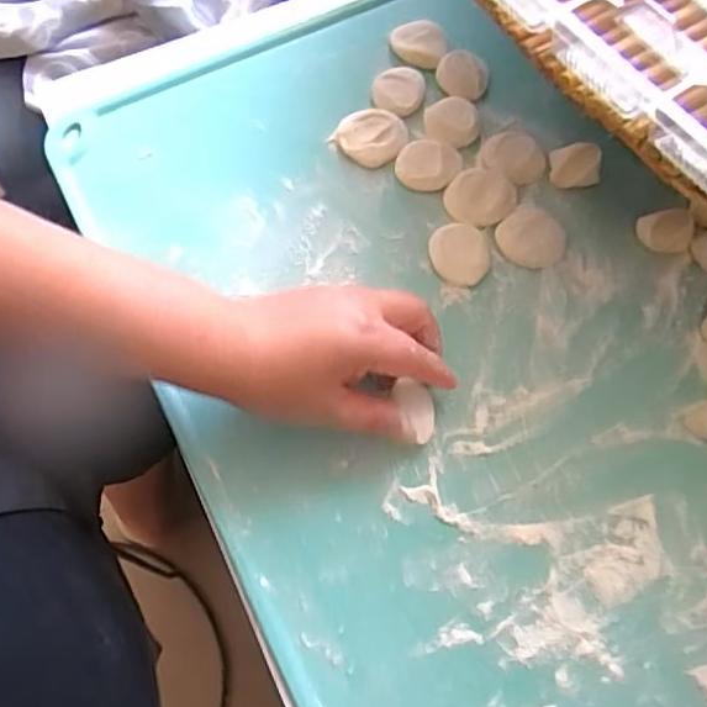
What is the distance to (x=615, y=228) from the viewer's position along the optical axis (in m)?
0.46

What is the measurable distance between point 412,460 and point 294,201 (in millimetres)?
179

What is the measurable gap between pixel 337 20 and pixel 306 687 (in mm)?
436

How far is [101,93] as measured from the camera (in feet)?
1.54

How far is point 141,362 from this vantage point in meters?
0.33

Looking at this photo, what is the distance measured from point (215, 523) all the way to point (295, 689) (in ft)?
0.30

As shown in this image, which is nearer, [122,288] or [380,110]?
[122,288]

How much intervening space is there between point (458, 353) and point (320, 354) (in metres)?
0.11

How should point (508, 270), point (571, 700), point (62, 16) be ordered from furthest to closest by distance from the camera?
point (62, 16), point (508, 270), point (571, 700)

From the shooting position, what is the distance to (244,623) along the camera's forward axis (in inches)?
34.13

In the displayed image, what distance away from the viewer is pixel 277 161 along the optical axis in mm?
457

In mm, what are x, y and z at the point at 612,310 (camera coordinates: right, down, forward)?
(149, -24, 436)

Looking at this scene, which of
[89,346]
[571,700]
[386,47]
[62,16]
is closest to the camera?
[89,346]

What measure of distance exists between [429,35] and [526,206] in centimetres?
14.6

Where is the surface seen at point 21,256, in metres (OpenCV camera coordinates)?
(-0.149, -0.044, 0.306)

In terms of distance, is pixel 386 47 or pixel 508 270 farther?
pixel 386 47

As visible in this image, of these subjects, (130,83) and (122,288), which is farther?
(130,83)

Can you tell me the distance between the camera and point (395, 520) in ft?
1.24

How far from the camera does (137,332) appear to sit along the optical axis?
32.1cm

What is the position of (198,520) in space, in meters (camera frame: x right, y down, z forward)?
(-0.183, 0.196, 0.807)

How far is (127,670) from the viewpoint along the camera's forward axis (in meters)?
0.31

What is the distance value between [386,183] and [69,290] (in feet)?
0.74

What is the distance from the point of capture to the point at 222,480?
0.38 metres
